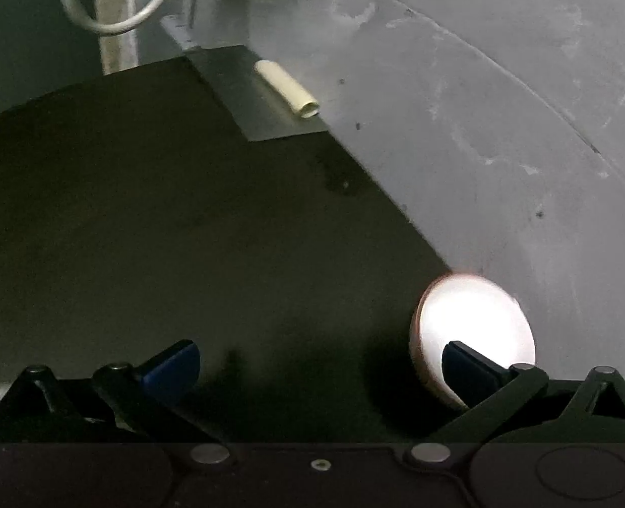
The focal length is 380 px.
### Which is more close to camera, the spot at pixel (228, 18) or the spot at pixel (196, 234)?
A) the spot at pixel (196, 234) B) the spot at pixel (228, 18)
A) the spot at pixel (196, 234)

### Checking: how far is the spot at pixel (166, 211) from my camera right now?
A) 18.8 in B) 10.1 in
B) 10.1 in

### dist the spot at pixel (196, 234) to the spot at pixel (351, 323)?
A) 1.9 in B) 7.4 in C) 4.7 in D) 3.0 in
C) 4.7 in

